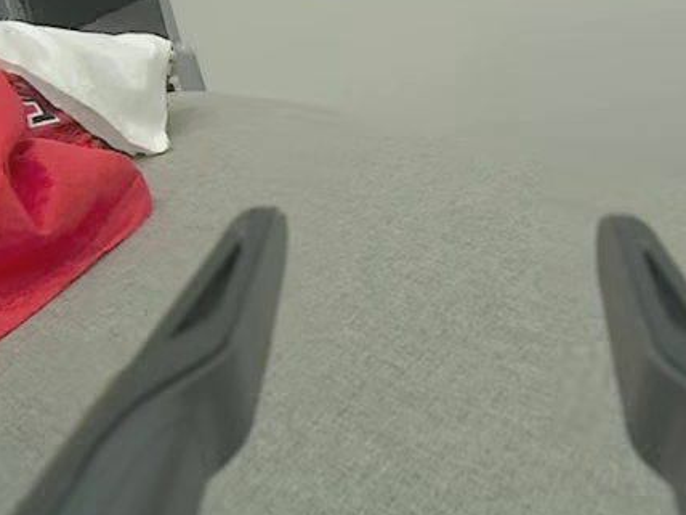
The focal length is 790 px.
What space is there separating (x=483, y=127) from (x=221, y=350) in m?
0.739

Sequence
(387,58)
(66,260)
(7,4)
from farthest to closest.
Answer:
1. (7,4)
2. (387,58)
3. (66,260)

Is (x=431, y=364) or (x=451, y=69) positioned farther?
(x=451, y=69)

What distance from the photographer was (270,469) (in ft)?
0.792

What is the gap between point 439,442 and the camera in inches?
9.24

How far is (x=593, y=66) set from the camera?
0.661 m

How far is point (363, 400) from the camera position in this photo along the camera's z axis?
0.257m

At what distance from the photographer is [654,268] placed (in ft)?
0.296

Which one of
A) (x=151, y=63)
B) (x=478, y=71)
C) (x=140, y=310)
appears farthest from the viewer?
(x=478, y=71)

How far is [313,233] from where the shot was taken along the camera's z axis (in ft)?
1.179

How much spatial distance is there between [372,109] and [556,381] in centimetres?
68.3

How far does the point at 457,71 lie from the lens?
0.780 metres

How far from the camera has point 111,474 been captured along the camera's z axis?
0.235 ft

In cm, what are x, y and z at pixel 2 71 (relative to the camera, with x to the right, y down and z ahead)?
(-16.8, -9.3, 40.9)

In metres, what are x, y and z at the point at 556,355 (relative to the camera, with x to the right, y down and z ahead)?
(0.071, 0.032, 0.256)

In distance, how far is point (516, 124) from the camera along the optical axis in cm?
75.9

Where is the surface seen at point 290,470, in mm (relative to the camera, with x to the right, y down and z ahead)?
(-14, 62, 239)

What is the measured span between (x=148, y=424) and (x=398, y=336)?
20.9 centimetres

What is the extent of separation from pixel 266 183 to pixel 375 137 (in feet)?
0.277

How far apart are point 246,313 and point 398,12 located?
2.483ft

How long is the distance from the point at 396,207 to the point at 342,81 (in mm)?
580

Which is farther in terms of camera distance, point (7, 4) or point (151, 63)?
point (7, 4)

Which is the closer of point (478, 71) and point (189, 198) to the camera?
point (189, 198)
